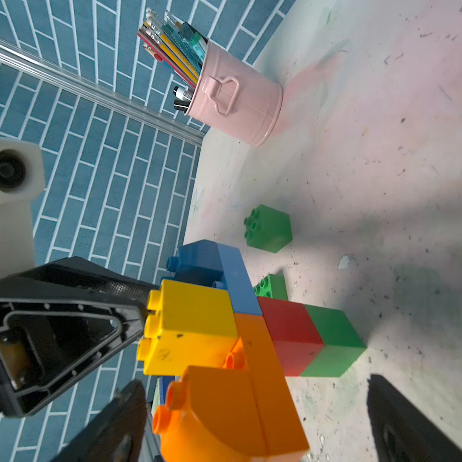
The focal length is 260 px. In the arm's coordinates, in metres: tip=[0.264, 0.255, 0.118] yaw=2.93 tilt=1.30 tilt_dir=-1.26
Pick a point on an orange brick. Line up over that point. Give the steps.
Orange brick: pixel (227, 412)
Where the gripper would land: (427, 394)
Error right in the image ~ -0.009 m
Error up in the image ~ -0.007 m
Image right, in the arm's axes = (cos(yaw), sin(yaw)) = (cos(2.93), sin(2.93)) = (-0.978, 0.210)
Image up, in the arm's axes = (-sin(yaw), cos(yaw)) = (-0.210, -0.978)
Move = error right * image right + error up * image up = -0.009 * (-0.978, 0.210) + (-0.007) * (-0.210, -0.978) = (0.010, 0.005) m
New position = tip + move = (0.264, 0.255) + (0.010, 0.005) = (0.274, 0.260) m
Length of the move = sqrt(0.010**2 + 0.005**2) = 0.011 m
Lined up already (within 0.02 m)? 0.011 < 0.02, so yes
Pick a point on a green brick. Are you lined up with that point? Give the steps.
Green brick: pixel (331, 339)
Where the gripper would land: (427, 394)
Error right in the image ~ -0.033 m
Error up in the image ~ 0.029 m
Image right, in the arm's axes = (cos(yaw), sin(yaw)) = (cos(2.93), sin(2.93)) = (-0.978, 0.210)
Image up, in the arm's axes = (-sin(yaw), cos(yaw)) = (-0.210, -0.978)
Move = error right * image right + error up * image up = -0.033 * (-0.978, 0.210) + 0.029 * (-0.210, -0.978) = (0.026, -0.035) m
New position = tip + move = (0.264, 0.255) + (0.026, -0.035) = (0.290, 0.220) m
Length of the move = sqrt(0.026**2 + (-0.035)**2) = 0.044 m
Lined up (within 0.02 m)? 0.044 >= 0.02, so no
